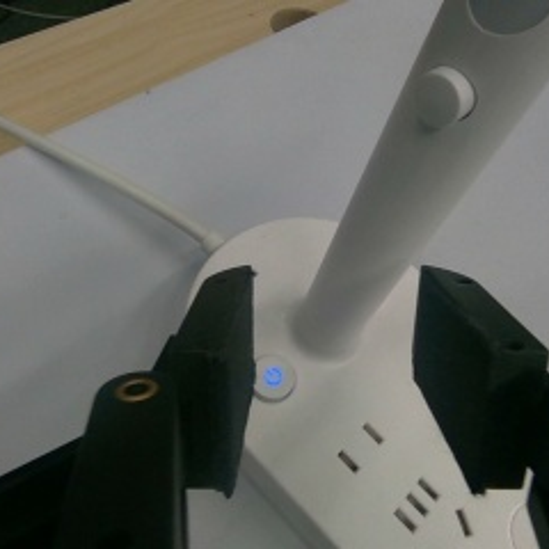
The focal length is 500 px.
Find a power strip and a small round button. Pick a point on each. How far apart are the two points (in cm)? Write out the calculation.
Power strip: pixel (348, 463), depth ≈ 16.1 cm
Small round button: pixel (275, 383), depth ≈ 16.7 cm
Gap across the image ≈ 3.4 cm
Depth gap = 16.7 − 16.1 = 0.6 cm
Total distance = √(gap across the image² + depth gap²) = √(3.4² + 0.6²) = 3.5 cm
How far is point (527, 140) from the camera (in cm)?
30.1
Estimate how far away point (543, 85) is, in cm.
8.3
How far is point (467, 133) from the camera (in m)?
0.088
